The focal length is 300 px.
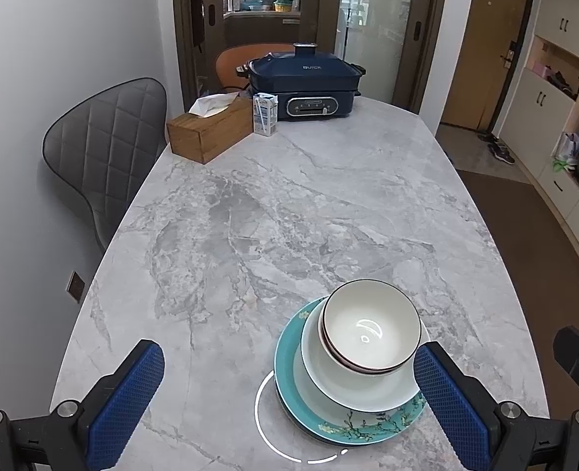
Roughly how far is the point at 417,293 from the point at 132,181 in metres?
0.910

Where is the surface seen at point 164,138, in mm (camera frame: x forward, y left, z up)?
(993, 442, 350)

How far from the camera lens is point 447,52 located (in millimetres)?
1527

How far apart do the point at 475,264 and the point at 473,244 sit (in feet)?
0.191

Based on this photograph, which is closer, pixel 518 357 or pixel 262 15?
pixel 518 357

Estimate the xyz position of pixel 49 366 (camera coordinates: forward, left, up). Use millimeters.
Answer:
(729, 822, -427)

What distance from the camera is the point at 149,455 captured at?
281 millimetres

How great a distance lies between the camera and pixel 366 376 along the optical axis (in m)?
0.290

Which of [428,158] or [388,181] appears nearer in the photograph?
[388,181]

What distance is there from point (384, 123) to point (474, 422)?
971mm

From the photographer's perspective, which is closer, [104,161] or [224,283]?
[224,283]

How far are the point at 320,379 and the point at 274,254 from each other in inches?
10.02

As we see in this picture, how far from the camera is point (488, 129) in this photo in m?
2.862

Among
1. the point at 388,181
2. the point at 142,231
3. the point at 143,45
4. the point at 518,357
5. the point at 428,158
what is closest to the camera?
the point at 518,357

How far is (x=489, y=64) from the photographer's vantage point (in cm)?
229.7

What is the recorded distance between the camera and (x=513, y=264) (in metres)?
1.536

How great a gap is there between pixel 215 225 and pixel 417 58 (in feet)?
6.159

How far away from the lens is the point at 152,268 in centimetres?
48.5

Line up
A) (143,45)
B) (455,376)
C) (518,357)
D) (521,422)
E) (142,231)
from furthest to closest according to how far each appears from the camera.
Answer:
(143,45)
(142,231)
(518,357)
(455,376)
(521,422)

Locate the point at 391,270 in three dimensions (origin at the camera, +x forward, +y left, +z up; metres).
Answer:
(0.503, -0.174, -0.058)

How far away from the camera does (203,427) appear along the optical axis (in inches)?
12.50

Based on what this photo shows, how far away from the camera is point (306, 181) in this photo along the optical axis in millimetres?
662

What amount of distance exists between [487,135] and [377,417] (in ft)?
11.717
